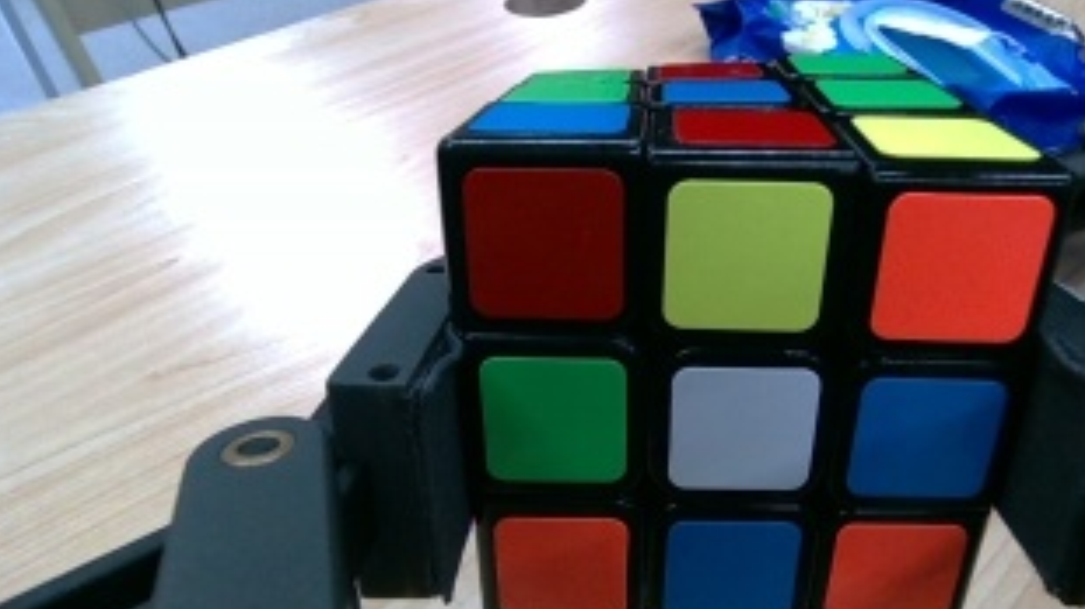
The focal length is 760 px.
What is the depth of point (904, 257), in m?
0.073
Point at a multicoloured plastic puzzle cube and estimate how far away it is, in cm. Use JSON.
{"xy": [750, 236], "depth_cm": 7.2}
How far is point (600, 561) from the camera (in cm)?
8.8
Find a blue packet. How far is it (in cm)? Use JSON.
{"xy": [943, 19], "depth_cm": 32.0}
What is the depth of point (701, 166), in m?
0.071
